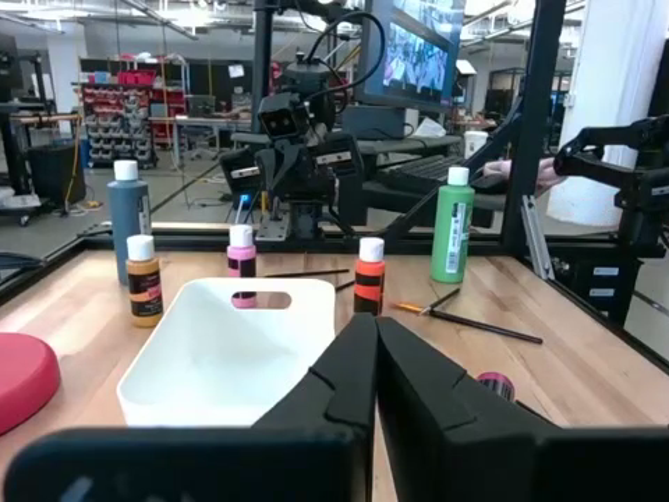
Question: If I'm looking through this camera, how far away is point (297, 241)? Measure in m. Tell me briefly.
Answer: Point (297, 241) appears at a camera distance of 0.71 metres.

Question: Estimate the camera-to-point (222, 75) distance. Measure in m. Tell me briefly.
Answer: The distance from the camera to point (222, 75) is 3.86 metres.

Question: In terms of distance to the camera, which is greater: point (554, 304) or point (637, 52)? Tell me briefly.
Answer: Measured from the camera, the farther of point (554, 304) and point (637, 52) is point (637, 52).

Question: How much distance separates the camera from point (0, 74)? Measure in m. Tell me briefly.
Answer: Relative to the camera, point (0, 74) sits at a depth of 3.08 metres.

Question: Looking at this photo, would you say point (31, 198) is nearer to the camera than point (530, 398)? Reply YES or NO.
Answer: NO

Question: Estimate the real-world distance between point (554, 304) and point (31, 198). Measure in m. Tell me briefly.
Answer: Taking depth into account, point (554, 304) and point (31, 198) are 3.48 metres apart.

